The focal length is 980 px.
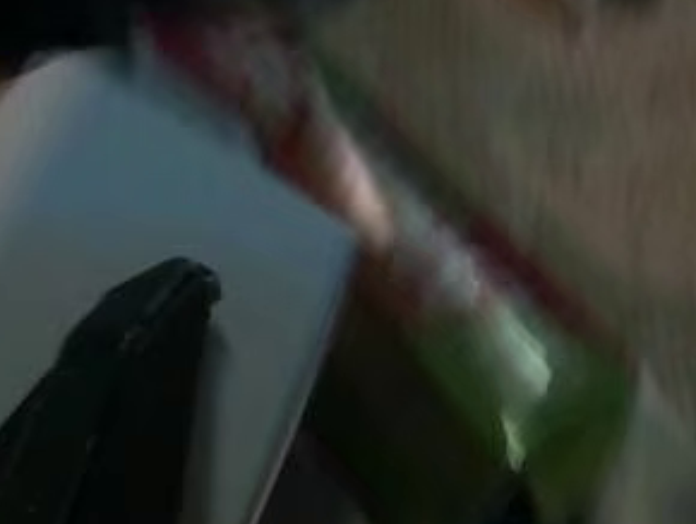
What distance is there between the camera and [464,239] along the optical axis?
166mm

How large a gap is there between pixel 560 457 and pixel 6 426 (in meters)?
0.092

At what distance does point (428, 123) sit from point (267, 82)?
0.120ft

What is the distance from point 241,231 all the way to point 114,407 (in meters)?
0.048

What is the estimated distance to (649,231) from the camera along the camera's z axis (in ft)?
0.598

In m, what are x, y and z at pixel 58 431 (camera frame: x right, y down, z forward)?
(-0.022, 0.013, 0.079)

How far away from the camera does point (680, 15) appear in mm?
203

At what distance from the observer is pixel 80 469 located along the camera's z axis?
76 mm

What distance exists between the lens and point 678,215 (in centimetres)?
18.2

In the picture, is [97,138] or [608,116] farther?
[608,116]

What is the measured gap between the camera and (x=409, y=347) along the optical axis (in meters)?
0.154

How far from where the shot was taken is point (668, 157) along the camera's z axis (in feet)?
0.617

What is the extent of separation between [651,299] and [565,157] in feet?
0.116

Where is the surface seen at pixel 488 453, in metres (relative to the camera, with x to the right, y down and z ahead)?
(0.021, 0.028, 0.147)

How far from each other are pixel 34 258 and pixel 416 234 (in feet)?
0.232

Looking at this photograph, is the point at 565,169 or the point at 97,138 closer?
the point at 97,138

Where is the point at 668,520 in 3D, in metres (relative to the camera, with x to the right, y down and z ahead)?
(0.049, 0.039, 0.154)

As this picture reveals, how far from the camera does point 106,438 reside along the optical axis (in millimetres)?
80

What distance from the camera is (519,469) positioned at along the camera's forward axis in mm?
148

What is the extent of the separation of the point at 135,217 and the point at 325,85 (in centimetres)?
8.1

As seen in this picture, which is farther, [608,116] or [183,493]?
[608,116]
